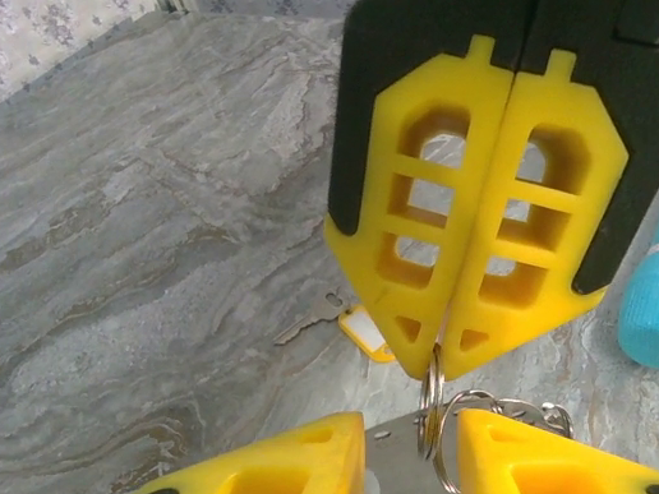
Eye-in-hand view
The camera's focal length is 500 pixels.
Would the gripper have to move left or right to meet the key? Use a full sentence.
For alignment with the key, the direction of travel is left.
